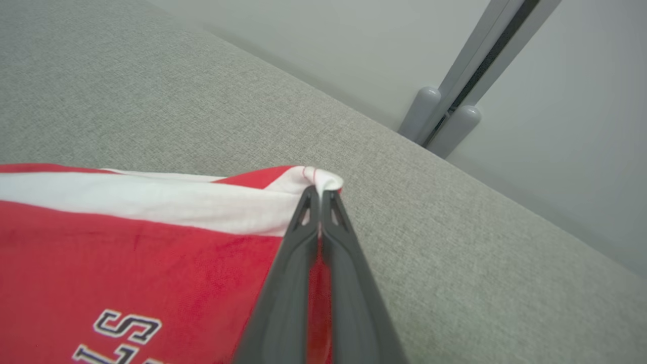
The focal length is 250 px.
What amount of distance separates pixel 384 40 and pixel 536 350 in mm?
427

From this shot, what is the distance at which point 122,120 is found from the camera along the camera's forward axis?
6.71 inches

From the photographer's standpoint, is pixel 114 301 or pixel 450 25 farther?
pixel 450 25

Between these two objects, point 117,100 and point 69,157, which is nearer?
point 69,157

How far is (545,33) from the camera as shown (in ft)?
0.942

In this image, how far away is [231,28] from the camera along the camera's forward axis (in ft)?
1.996

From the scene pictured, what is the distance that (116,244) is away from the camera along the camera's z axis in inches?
4.58

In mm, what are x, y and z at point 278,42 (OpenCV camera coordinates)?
(-95, -303, 546)

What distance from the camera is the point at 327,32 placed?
458 millimetres

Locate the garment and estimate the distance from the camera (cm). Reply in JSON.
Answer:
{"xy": [151, 243], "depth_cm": 11.9}

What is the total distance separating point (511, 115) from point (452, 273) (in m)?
0.355

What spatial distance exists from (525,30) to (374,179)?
1.023ft

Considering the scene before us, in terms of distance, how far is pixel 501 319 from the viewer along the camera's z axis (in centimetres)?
13.3

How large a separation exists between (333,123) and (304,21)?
14.66 inches

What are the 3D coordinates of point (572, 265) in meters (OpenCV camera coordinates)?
(0.175, 0.061, 0.164)

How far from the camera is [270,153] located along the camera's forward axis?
0.173 metres

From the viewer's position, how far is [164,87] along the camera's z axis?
19.6 centimetres

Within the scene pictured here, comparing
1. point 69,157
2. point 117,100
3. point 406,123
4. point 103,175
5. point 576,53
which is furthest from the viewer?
point 406,123
